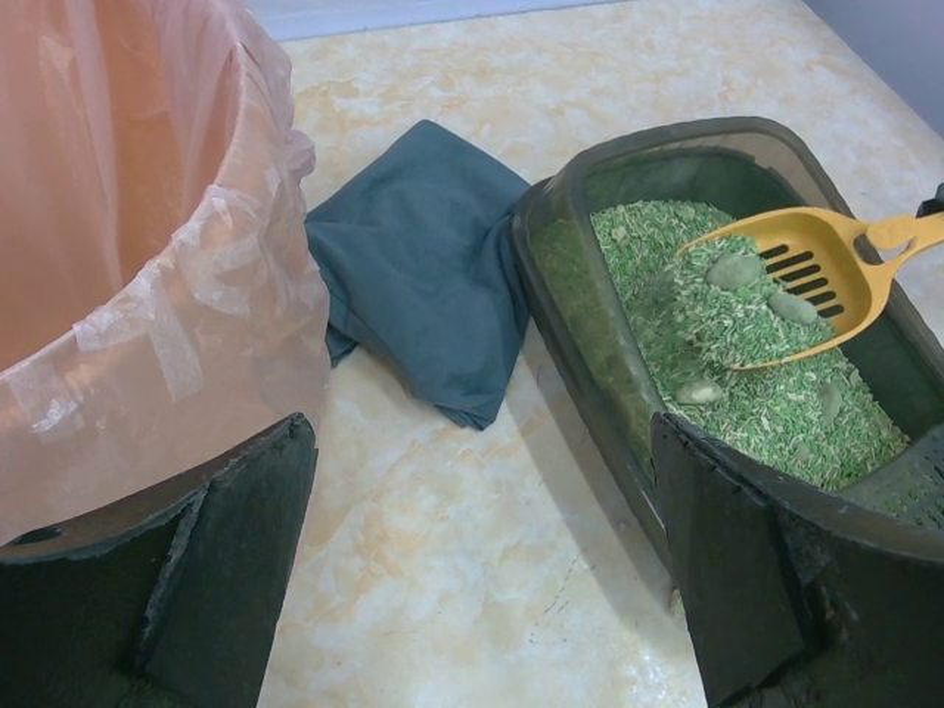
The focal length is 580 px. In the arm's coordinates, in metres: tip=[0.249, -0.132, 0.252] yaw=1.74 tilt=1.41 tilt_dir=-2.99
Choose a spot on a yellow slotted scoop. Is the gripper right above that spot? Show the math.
Yellow slotted scoop: at (804, 272)
Where the gripper would land: (433, 582)
Error right in the image ≈ 0.235 m
Error up in the image ≈ 0.188 m
Image right, in the arm's axes = (cos(yaw), sin(yaw)) = (cos(1.74), sin(1.74)) = (-0.168, 0.986)
Image up, in the arm's axes = (-sin(yaw), cos(yaw)) = (-0.986, -0.168)
Move = error right · image right + error up · image up = 0.235 · (-0.168, 0.986) + 0.188 · (-0.986, -0.168) = (-0.225, 0.200) m
Target = tip + move = (0.249, -0.132) + (-0.225, 0.200) = (0.024, 0.068) m
Distance to move = √((-0.225)² + 0.200²) = 0.301 m
Lined up (within 0.02 m)? 0.301 ≥ 0.02, so no
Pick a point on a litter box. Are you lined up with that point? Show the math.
Litter box: at (568, 316)
Where the gripper would land: (433, 582)
Error right in the image ≈ 0.077 m
Error up in the image ≈ 0.158 m
Image right, in the arm's axes = (cos(yaw), sin(yaw)) = (cos(1.74), sin(1.74)) = (-0.168, 0.986)
Image up, in the arm's axes = (-sin(yaw), cos(yaw)) = (-0.986, -0.168)
Move = error right · image right + error up · image up = 0.077 · (-0.168, 0.986) + 0.158 · (-0.986, -0.168) = (-0.169, 0.049) m
Target = tip + move = (0.249, -0.132) + (-0.169, 0.049) = (0.080, -0.083) m
Distance to move = √((-0.169)² + 0.049²) = 0.176 m
Lined up (within 0.02 m)? 0.176 ≥ 0.02, so no
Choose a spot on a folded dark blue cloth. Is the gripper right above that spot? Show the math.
Folded dark blue cloth: at (421, 266)
Where the gripper would land: (433, 582)
Error right in the image ≈ -0.022 m
Error up in the image ≈ 0.208 m
Image right, in the arm's axes = (cos(yaw), sin(yaw)) = (cos(1.74), sin(1.74)) = (-0.168, 0.986)
Image up, in the arm's axes = (-sin(yaw), cos(yaw)) = (-0.986, -0.168)
Move = error right · image right + error up · image up = -0.022 · (-0.168, 0.986) + 0.208 · (-0.986, -0.168) = (-0.201, -0.057) m
Target = tip + move = (0.249, -0.132) + (-0.201, -0.057) = (0.048, -0.189) m
Distance to move = √((-0.201)² + (-0.057)²) = 0.209 m
Lined up (within 0.02 m)? 0.209 ≥ 0.02, so no
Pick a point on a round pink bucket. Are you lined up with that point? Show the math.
Round pink bucket: at (134, 251)
Where the gripper would land: (433, 582)
Error right in the image ≈ -0.167 m
Error up in the image ≈ 0.132 m
Image right, in the arm's axes = (cos(yaw), sin(yaw)) = (cos(1.74), sin(1.74)) = (-0.168, 0.986)
Image up, in the arm's axes = (-sin(yaw), cos(yaw)) = (-0.986, -0.168)
Move = error right · image right + error up · image up = -0.167 · (-0.168, 0.986) + 0.132 · (-0.986, -0.168) = (-0.102, -0.187) m
Target = tip + move = (0.249, -0.132) + (-0.102, -0.187) = (0.147, -0.319) m
Distance to move = √((-0.102)² + (-0.187)²) = 0.213 m
Lined up (within 0.02 m)? 0.213 ≥ 0.02, so no
